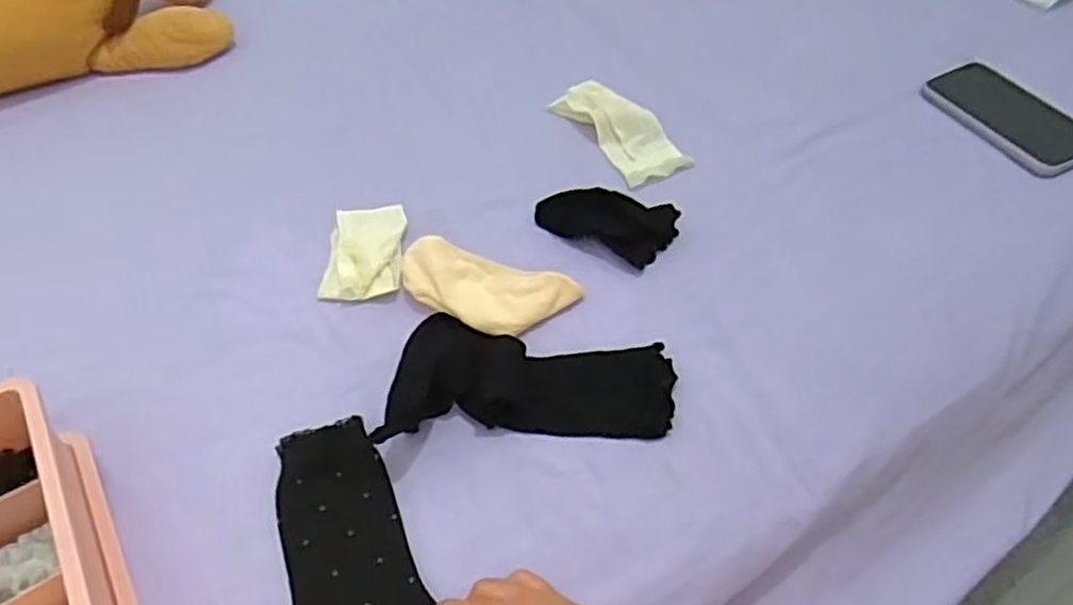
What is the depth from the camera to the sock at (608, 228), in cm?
66.5
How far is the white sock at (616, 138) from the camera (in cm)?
74.1
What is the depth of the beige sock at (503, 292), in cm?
61.8
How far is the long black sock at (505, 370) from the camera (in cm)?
56.4
